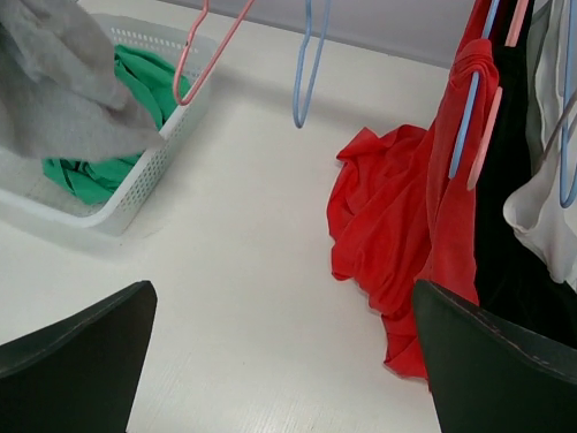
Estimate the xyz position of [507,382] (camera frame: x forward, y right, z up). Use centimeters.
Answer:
(8.6, 4.3, -3.3)

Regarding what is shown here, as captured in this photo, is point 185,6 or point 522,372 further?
point 185,6

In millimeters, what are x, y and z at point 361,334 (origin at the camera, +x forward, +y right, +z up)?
(539, 88, -143)

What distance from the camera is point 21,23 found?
1.283 ft

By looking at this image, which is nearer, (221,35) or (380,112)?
(380,112)

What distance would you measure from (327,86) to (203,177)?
266 millimetres

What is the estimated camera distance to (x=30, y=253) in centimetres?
62.0

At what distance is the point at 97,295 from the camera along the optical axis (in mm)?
583

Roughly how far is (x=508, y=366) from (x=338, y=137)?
63.8 centimetres

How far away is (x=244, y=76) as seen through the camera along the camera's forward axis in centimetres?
78.8

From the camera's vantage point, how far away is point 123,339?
0.121 metres

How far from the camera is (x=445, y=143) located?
31.4cm

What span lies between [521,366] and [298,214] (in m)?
0.554

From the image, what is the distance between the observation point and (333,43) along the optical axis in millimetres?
825

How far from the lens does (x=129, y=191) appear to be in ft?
1.820

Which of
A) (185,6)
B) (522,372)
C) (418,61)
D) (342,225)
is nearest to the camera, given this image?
(522,372)

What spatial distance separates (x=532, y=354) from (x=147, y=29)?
74.8 centimetres

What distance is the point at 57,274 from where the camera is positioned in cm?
60.1

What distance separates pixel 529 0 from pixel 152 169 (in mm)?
462

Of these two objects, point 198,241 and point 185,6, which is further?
point 185,6

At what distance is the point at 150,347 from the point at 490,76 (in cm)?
46.7

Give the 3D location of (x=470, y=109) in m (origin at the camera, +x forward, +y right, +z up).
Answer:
(0.256, 0.103, 0.060)

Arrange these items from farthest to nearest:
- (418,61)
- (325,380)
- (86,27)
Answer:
1. (418,61)
2. (325,380)
3. (86,27)
